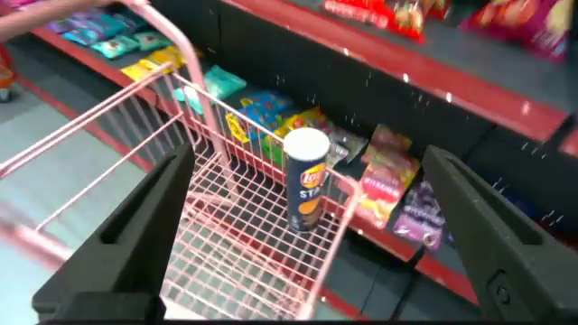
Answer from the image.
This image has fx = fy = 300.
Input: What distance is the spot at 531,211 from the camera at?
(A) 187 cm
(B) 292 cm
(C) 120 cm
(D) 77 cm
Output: D
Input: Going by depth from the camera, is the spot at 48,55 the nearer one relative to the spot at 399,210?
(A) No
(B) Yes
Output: A
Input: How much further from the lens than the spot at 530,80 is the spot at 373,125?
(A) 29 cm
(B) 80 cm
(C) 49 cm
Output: C
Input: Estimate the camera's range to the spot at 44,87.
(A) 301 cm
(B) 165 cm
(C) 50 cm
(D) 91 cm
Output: B
